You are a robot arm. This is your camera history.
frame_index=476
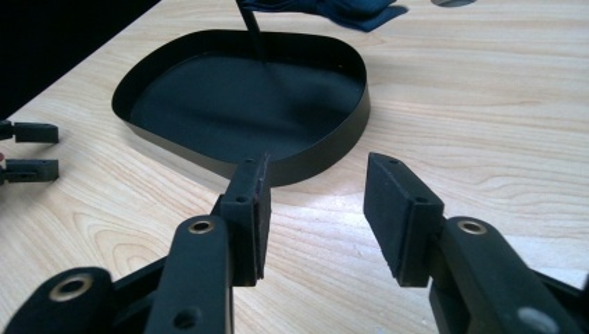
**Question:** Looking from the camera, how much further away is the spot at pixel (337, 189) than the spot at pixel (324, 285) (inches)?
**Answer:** 1.5 inches

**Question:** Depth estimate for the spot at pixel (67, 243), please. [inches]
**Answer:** 10.1 inches

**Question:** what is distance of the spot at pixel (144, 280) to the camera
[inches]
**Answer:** 2.6 inches

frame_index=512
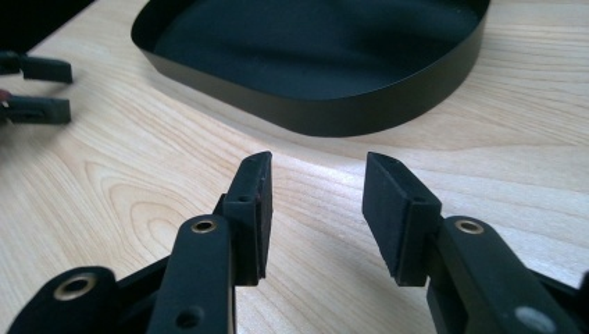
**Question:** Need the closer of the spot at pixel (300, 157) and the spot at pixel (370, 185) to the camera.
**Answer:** The spot at pixel (370, 185)

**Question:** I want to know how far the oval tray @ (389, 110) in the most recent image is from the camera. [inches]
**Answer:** 5.8 inches

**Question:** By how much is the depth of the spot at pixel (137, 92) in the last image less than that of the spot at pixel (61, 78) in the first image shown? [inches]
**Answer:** 9.2 inches

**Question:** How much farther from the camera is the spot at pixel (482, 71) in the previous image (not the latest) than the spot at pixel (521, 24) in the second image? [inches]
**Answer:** 2.6 inches

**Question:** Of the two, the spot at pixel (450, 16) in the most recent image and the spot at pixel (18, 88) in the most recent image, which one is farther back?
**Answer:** The spot at pixel (18, 88) in the most recent image

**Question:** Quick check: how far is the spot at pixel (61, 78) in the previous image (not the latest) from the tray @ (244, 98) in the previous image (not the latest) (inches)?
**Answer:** 15.5 inches

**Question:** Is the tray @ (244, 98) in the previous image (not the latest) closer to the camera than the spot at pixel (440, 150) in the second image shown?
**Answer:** No

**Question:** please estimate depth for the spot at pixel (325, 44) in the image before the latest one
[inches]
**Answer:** 11.0 inches

